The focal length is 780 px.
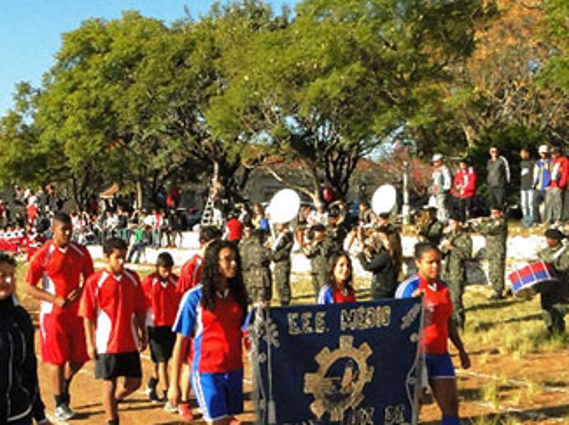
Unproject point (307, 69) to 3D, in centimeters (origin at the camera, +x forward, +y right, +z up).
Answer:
(2665, 73, 482)

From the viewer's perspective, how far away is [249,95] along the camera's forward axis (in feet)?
92.4

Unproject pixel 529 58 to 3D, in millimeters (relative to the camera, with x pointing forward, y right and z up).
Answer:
(36918, 10968, 6941)

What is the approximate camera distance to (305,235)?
64.6 ft

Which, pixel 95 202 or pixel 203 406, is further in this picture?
pixel 95 202

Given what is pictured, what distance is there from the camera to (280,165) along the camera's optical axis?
56.0 meters

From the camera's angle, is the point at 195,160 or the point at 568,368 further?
the point at 195,160

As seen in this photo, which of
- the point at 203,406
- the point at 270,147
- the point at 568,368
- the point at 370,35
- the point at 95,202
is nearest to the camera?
the point at 203,406

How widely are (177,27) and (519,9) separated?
18.7m

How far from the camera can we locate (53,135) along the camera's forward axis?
136ft

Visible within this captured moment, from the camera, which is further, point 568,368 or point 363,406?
point 568,368

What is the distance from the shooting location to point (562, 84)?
18544mm

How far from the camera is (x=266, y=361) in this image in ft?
18.5

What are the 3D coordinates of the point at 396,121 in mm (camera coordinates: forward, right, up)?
(26410, 3643, 2991)

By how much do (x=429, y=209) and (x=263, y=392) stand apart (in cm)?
959

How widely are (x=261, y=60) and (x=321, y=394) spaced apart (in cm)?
2266

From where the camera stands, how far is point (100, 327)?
7.51 m

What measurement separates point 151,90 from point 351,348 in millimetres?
32326

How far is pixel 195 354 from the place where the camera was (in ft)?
19.0

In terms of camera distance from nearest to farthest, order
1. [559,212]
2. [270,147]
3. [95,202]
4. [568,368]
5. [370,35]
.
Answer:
[568,368], [559,212], [370,35], [270,147], [95,202]

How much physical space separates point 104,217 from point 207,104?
798 cm

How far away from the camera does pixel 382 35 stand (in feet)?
90.0

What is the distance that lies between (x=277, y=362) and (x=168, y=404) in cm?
362
